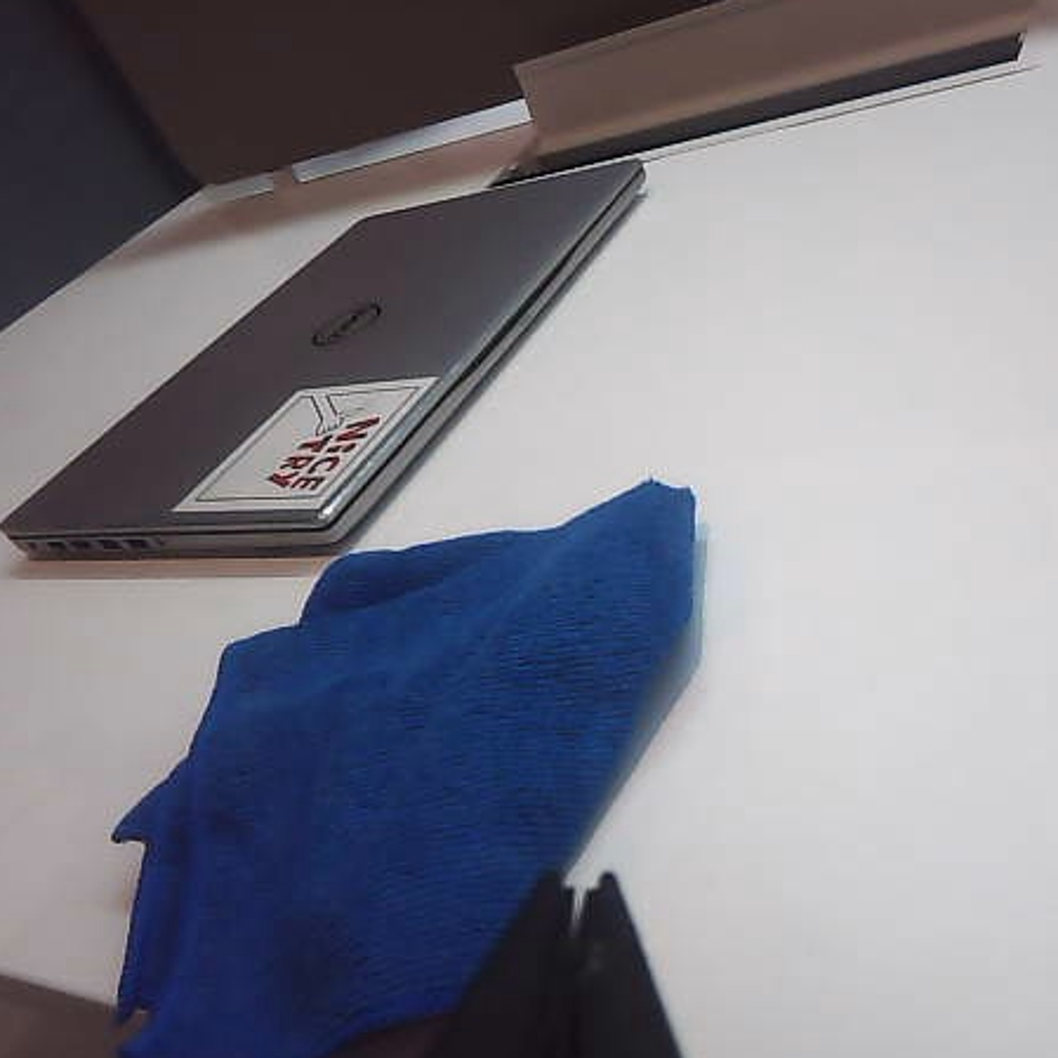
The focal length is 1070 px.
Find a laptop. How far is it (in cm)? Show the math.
Pixel: (342, 364)
Opposite edges: (142, 556), (611, 166)
Size in pixels = sqrt((611 - 142)^2 + (556 - 166)^2) = 610 px
Physical size ≈ 33.9 cm
Depth = focal length * physical size / size in pixels = 1070 * 33.9 / 610 = 59.5 cm
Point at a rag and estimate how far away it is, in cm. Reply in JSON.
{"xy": [413, 790], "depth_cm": 27.0}
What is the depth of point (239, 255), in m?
0.878
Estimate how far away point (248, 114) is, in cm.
95.8
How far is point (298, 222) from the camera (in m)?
0.896
